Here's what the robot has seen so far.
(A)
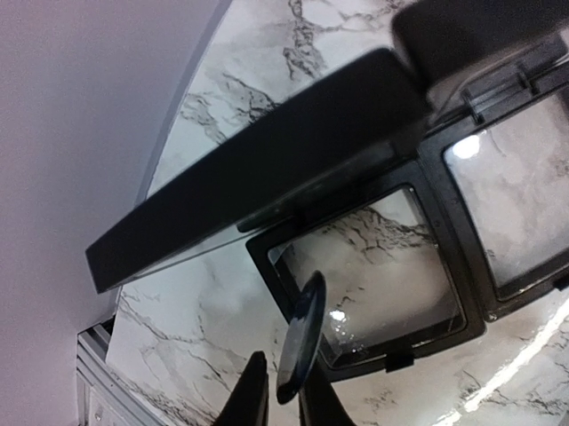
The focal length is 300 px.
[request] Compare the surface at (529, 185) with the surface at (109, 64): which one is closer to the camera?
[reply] The surface at (529, 185)
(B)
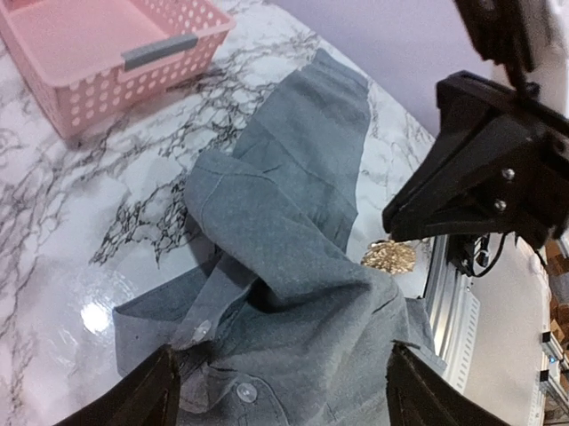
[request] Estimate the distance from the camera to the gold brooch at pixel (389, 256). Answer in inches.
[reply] 5.6 in
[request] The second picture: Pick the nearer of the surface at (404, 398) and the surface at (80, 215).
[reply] The surface at (404, 398)
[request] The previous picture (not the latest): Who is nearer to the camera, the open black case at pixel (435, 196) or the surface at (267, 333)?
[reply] The open black case at pixel (435, 196)
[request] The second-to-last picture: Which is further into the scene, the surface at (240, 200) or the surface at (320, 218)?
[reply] The surface at (320, 218)
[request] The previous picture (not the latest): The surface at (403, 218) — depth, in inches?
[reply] 3.9 in
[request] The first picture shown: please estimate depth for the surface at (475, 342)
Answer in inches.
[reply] 3.8 in
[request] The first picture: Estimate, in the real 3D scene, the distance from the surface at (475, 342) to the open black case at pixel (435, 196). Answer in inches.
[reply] 2.6 in
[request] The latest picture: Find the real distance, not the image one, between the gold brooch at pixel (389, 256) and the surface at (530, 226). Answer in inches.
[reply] 3.2 in
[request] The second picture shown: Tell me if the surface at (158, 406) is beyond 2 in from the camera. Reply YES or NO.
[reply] YES
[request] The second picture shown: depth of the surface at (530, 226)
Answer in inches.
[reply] 4.7 in
